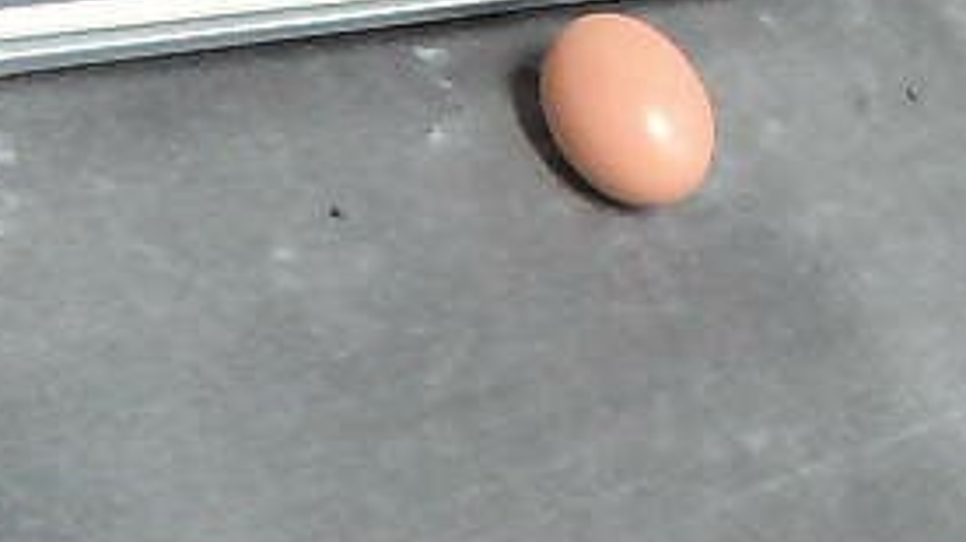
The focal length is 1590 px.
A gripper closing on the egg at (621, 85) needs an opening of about 0.046 meters.
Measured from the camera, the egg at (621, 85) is 0.428 meters away.
